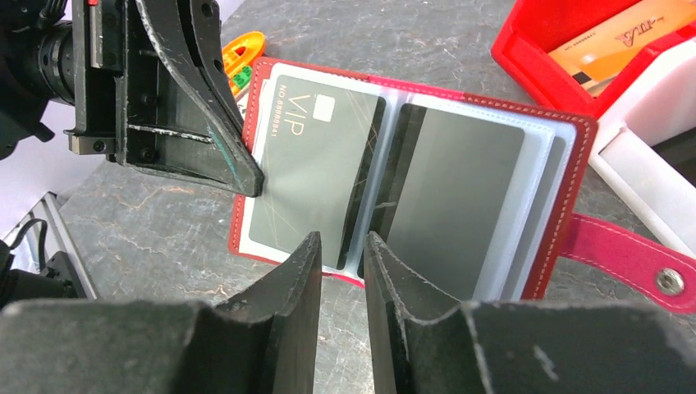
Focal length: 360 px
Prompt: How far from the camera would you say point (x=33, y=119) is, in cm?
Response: 24 cm

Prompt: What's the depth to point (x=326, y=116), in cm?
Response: 16 cm

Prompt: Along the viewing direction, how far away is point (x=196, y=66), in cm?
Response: 20 cm

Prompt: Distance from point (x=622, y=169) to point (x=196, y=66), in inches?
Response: 10 in

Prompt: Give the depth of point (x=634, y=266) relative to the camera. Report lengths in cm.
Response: 13 cm

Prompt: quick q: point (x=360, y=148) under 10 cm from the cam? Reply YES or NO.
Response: NO

